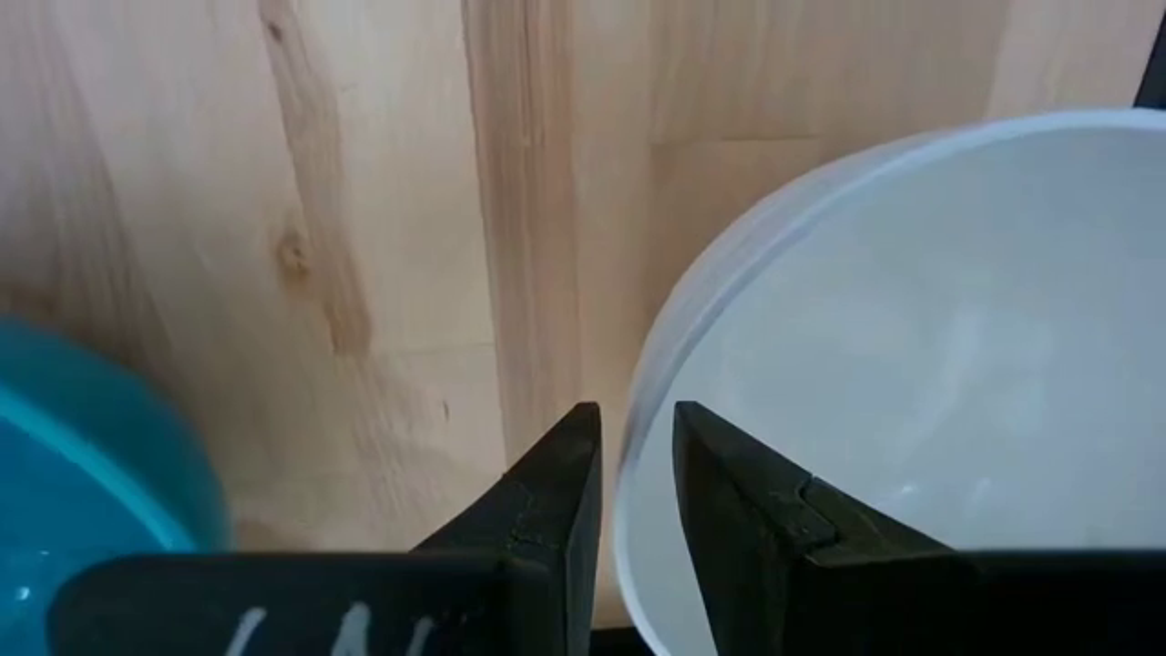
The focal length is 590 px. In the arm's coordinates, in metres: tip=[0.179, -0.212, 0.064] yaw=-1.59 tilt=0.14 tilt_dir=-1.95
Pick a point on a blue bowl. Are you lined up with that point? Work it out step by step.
Blue bowl: pixel (73, 492)
Going straight down, the gripper lands at: (593, 308)
Gap right in the picture ≈ -0.145 m
Gap up in the picture ≈ -0.041 m
Picture right, in the arm's axes = (cos(yaw), sin(yaw)) = (cos(-1.59), sin(-1.59)) = (-0.019, -1.000)
Picture up, in the arm's axes = (-sin(yaw), cos(yaw)) = (1.000, -0.019)
Move = gap right × picture right + gap up × picture up = -0.145 × (-0.019, -1.000) + (-0.041) × (1.000, -0.019) = (-0.038, 0.146) m
New position = tip + move = (0.179, -0.212) + (-0.038, 0.146) = (0.141, -0.066) m
Distance to move = √((-0.038)² + 0.146²) = 0.151 m
Lined up (within 0.02 m)? 0.151 ≥ 0.02, so no
